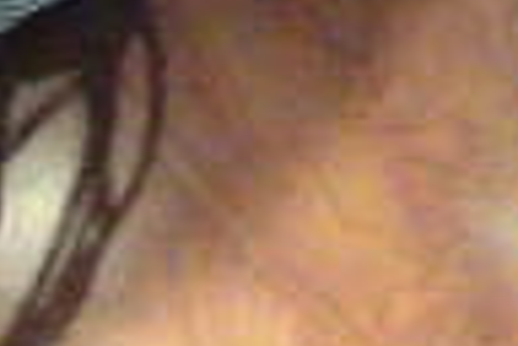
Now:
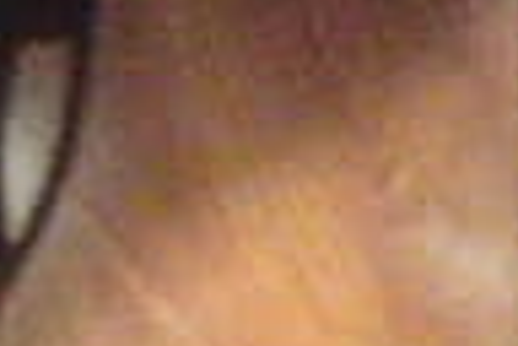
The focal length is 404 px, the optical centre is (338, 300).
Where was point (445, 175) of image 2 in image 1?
[458, 128]
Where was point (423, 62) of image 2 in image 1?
[421, 36]
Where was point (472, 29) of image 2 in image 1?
[464, 5]
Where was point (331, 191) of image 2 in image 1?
[358, 148]
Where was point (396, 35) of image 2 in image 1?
[393, 19]
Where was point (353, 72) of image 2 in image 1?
[362, 54]
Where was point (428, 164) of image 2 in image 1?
[441, 120]
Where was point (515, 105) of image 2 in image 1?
out of view
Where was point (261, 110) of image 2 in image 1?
[294, 91]
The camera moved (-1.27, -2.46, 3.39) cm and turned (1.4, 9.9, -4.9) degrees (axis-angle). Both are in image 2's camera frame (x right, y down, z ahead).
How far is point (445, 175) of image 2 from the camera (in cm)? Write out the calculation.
Same point in image 1: (458, 128)
Lens distortion: too large to triangulate
Depth by eye ≈ 17.3 cm
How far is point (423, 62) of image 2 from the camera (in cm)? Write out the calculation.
Same point in image 1: (421, 36)
Lens distortion: too large to triangulate
Depth by eye ≈ 13.5 cm
